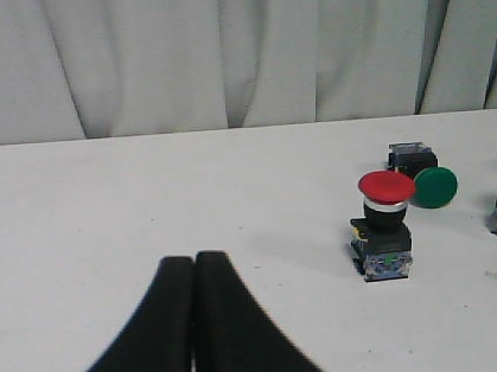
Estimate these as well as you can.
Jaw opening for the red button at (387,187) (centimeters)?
approximately 3.7 centimeters
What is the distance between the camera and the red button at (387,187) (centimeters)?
approximately 40.7 centimeters
